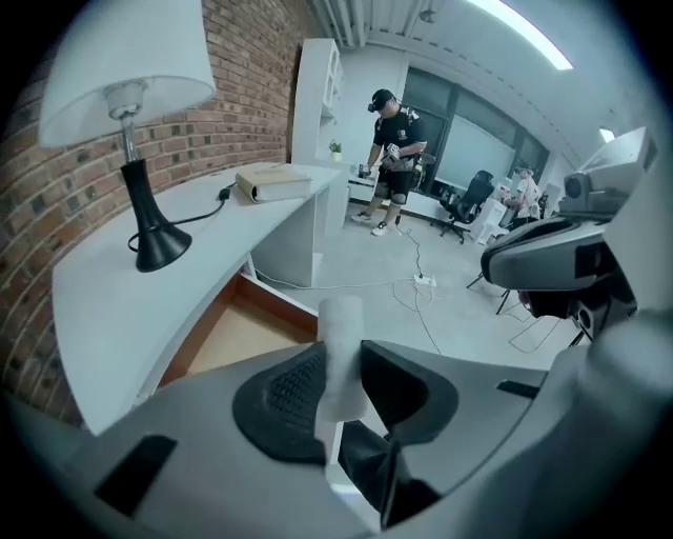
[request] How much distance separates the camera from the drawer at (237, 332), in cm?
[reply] 34.3
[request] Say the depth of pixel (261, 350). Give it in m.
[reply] 0.354
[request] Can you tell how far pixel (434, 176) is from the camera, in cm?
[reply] 255.5
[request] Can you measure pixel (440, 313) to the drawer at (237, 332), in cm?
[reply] 131.2
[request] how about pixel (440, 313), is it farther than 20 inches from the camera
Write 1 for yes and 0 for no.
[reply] 1
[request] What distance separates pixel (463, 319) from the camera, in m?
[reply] 1.066
